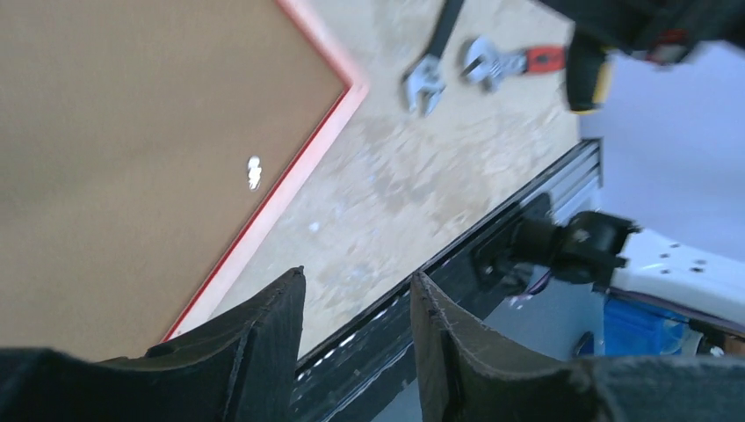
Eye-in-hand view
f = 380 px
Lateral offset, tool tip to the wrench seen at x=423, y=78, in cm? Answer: 5.4 centimeters right to line up with the wrench seen at x=423, y=78.
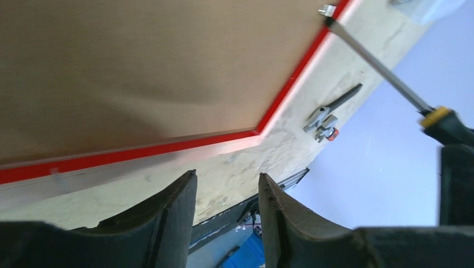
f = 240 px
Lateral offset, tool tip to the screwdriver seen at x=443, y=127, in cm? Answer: 13.1 centimeters right to line up with the screwdriver seen at x=443, y=127.
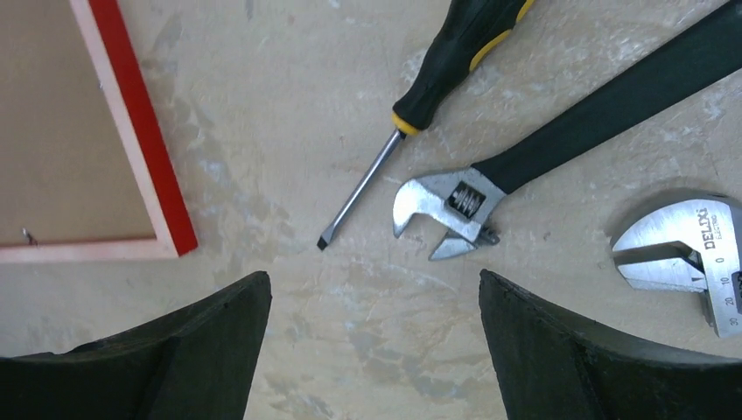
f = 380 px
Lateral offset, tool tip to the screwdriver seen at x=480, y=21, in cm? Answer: 4.4 centimeters right to line up with the screwdriver seen at x=480, y=21.
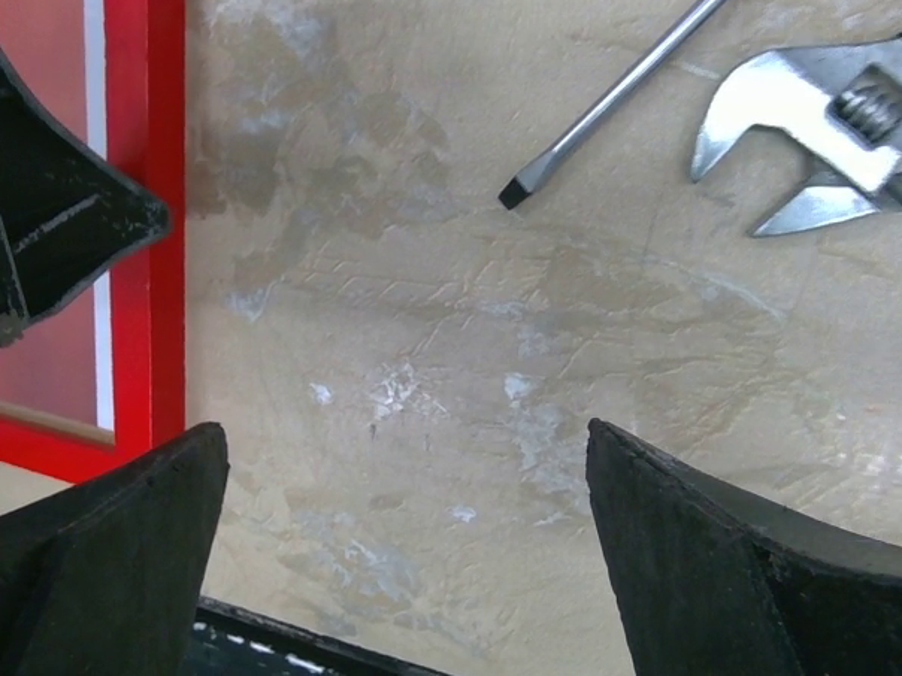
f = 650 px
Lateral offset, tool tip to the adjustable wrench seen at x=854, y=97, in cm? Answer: 11.6 centimeters right to line up with the adjustable wrench seen at x=854, y=97.
